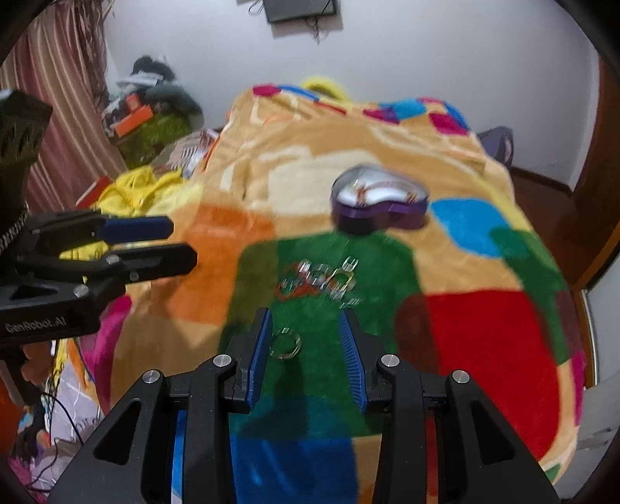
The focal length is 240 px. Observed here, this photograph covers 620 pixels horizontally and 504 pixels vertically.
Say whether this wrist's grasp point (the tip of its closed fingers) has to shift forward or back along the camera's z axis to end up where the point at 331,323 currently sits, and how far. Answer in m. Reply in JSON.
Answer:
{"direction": "forward", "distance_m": 0.029}

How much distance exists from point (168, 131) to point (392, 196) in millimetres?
1736

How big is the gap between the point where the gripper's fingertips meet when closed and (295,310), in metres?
0.04

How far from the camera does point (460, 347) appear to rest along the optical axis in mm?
126

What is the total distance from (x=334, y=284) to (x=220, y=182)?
237mm

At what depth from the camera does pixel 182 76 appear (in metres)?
1.22

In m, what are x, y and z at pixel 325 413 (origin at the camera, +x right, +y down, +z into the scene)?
(0.013, 0.089, 0.114)

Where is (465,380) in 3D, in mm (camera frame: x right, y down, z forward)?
(57, 43, 60)

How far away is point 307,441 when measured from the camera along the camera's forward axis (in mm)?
105

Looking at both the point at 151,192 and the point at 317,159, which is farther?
the point at 151,192

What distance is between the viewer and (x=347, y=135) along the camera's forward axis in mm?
341

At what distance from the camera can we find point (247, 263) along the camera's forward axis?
20.1cm

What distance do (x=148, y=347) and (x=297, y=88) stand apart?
32.82 inches

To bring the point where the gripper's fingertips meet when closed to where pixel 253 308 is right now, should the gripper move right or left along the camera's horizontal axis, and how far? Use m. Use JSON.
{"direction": "left", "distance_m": 0.037}

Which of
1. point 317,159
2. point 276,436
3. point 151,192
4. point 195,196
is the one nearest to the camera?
point 276,436

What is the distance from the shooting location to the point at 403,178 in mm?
236

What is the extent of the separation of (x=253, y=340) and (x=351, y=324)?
4.3 centimetres

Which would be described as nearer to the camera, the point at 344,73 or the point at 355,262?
the point at 355,262

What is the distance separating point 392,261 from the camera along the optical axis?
185 mm

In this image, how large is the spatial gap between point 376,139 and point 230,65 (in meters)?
1.46

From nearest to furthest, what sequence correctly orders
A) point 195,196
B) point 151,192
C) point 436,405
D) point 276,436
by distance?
point 436,405 → point 276,436 → point 195,196 → point 151,192

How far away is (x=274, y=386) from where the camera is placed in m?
0.13

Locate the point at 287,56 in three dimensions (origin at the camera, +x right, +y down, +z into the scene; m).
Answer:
(-0.086, -1.187, 1.052)

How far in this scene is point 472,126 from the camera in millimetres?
1038

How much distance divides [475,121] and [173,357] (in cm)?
170.2

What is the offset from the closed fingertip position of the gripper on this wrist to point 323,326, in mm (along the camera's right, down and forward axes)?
(14, 11, 28)

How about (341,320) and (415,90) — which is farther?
(415,90)
